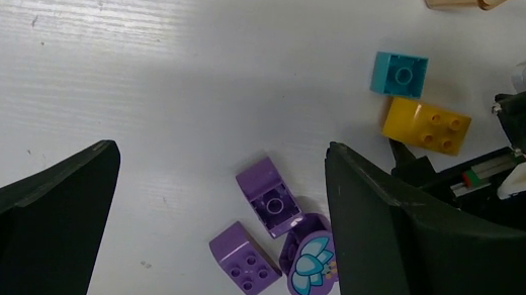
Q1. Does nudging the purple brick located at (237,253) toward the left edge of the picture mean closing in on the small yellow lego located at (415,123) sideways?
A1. no

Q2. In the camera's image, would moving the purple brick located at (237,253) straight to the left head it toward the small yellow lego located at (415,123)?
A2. no

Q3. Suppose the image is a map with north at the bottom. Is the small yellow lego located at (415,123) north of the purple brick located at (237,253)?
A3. no

